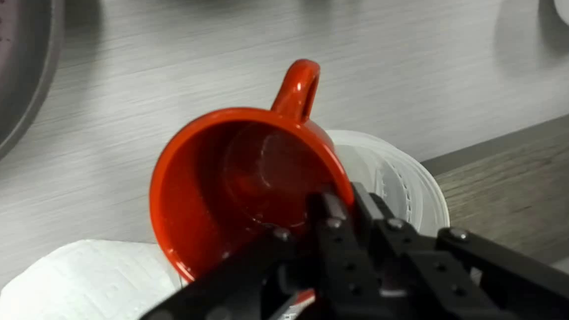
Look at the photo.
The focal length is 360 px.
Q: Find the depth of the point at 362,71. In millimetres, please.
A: The point at 362,71 sits about 356 mm away.
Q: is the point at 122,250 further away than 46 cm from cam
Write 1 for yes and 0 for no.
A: 0
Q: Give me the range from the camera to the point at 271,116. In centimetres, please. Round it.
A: Around 14 cm.
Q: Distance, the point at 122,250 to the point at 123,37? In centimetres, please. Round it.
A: Estimated: 19 cm.
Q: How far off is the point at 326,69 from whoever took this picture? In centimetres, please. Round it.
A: 34 cm, roughly.
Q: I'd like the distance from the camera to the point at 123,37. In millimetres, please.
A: I'd say 276 mm.
